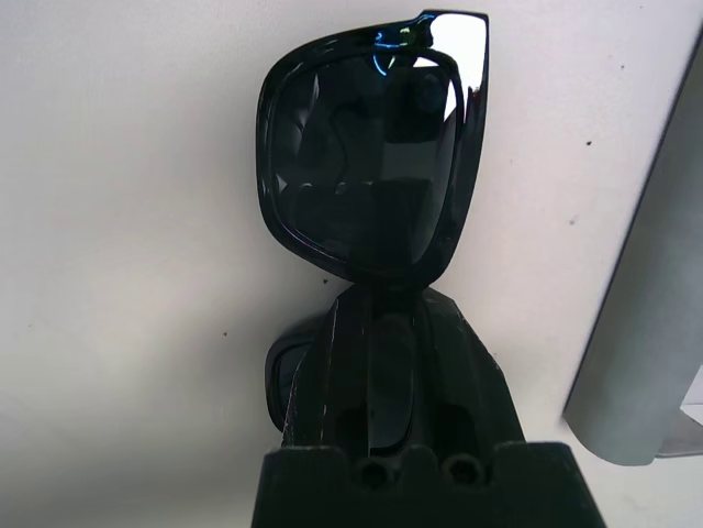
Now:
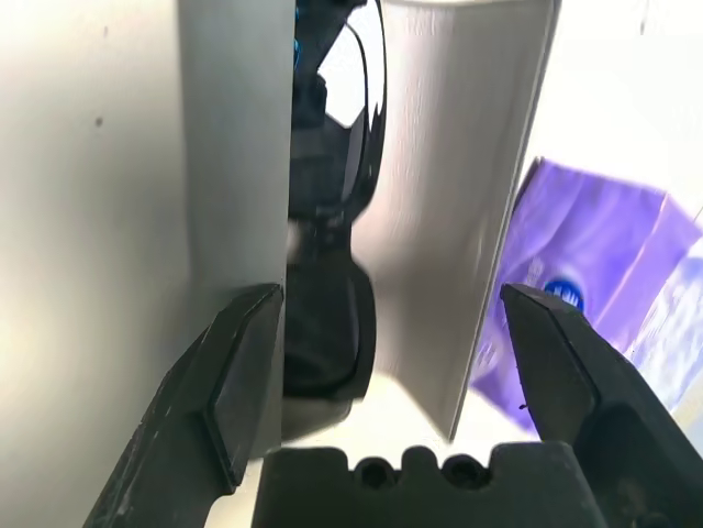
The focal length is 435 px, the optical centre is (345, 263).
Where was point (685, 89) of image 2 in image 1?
out of view
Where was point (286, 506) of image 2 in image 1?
on the gripper
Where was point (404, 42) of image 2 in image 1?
out of view
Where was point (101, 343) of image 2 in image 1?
[515, 322]
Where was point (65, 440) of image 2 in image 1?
hidden
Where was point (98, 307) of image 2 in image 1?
[524, 291]
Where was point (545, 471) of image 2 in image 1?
on the gripper
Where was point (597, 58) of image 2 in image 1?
out of view
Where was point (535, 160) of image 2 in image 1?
out of view
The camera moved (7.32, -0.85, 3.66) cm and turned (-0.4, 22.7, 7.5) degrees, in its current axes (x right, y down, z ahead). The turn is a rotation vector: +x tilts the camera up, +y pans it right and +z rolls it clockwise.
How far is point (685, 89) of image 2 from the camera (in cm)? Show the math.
Same point in image 1: out of view, so can't triangulate
Estimated depth ≈ 27.6 cm
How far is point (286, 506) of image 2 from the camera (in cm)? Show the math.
Same point in image 1: it moves with the camera, so can't triangulate
Estimated depth ≈ 5.5 cm
